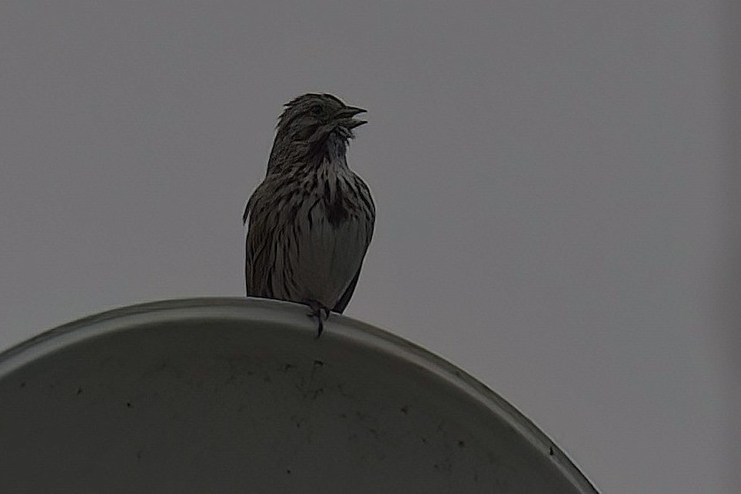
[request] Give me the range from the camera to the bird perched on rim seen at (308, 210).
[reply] 90.0 centimeters.
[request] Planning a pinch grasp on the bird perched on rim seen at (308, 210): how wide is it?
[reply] 6.3 centimeters.
